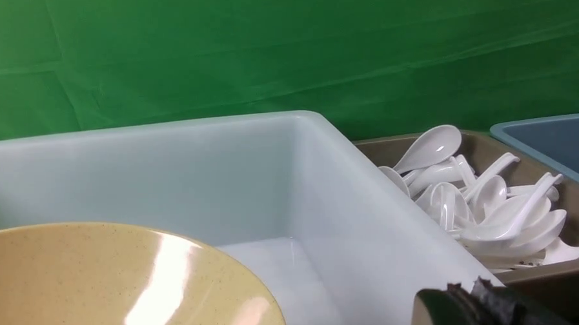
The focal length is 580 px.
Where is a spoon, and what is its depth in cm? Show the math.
Location: (434, 147)
Edge pixels: (394, 166), (460, 133)
Apparent size = √((460 − 394)² + (166 − 133)²) = 74 px
Actual size ≈ 8.4 cm
Distance = focal length × actual size / apparent size = 580 × 8.4 / 74 = 65.8 cm
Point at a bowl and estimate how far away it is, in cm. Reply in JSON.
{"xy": [90, 315], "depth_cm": 36.2}
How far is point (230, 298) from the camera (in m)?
0.33
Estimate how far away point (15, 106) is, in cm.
61.7
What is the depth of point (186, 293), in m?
0.35
